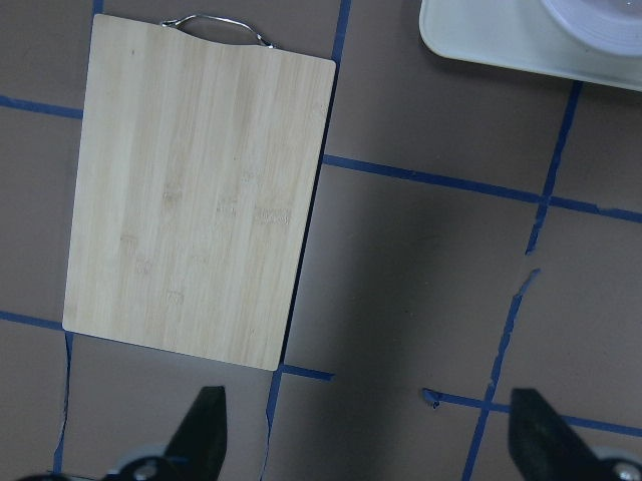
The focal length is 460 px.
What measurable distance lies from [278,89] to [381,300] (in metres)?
0.246

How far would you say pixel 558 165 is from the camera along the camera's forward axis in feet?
1.553

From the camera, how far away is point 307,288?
1.667 ft

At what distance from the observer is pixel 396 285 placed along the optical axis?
50.3cm

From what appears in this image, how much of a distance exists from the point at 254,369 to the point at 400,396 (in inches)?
6.67

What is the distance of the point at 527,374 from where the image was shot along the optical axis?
20.28 inches

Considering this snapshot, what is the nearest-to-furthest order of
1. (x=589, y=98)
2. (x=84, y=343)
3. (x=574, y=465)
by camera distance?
(x=574, y=465) → (x=589, y=98) → (x=84, y=343)

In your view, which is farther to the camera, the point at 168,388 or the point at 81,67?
the point at 168,388

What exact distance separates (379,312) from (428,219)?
114 mm

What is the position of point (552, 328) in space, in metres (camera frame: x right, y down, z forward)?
(0.246, 0.096, 0.503)

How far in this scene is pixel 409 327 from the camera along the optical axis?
511 millimetres

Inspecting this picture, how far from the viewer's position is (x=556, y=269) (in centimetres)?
49.1

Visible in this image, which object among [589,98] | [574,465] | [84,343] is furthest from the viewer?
[84,343]

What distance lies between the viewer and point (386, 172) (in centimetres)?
48.2

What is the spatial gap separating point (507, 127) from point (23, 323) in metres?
0.571

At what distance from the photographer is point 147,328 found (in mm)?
514

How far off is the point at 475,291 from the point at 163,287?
33.8cm

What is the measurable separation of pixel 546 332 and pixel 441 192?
19.2 cm

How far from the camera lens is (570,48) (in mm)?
453

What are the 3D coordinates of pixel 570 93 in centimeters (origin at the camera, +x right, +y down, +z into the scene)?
(24.4, -14.6, 46.2)

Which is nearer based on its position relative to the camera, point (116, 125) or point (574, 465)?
point (574, 465)

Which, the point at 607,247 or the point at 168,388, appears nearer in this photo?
the point at 607,247

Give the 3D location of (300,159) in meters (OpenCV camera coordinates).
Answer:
(-0.026, -0.082, 0.476)
